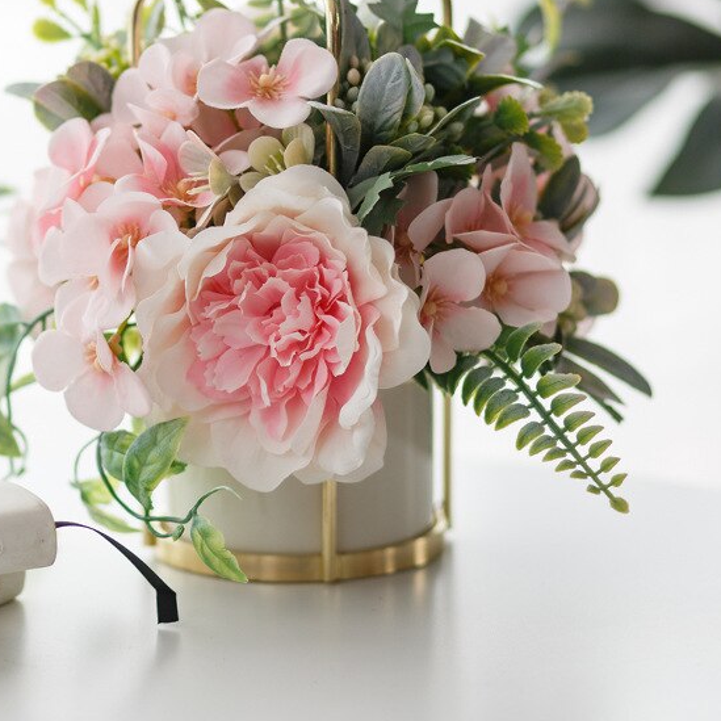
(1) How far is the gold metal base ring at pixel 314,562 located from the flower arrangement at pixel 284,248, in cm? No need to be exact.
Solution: ~13cm
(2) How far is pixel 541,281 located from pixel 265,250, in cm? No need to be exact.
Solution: ~10cm
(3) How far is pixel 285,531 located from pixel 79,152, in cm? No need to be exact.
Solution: ~15cm
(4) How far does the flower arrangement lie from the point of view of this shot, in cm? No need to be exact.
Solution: ~63cm
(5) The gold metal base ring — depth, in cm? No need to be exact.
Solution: ~69cm
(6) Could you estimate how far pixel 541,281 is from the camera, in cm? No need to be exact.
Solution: ~67cm
